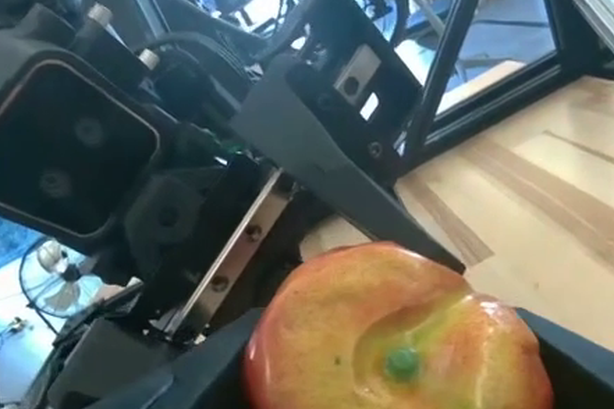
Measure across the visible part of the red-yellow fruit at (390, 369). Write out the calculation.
Real size ≈ 5.1 cm
Edge pixels: (245, 369), (543, 369)
Size in pixels = 543 − 245 = 298 px
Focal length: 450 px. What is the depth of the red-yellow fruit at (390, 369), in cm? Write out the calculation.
Distance from the camera = focal length × real size ÷ size in pixels = 450 × 5.1 ÷ 298 = 7.7 cm
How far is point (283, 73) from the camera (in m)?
0.130
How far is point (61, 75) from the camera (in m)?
0.125
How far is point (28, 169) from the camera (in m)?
0.127
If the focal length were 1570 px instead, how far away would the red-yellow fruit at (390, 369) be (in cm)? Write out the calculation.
Distance from the camera = focal length × real size ÷ size in pixels = 1570 × 5.1 ÷ 298 = 26.9 cm
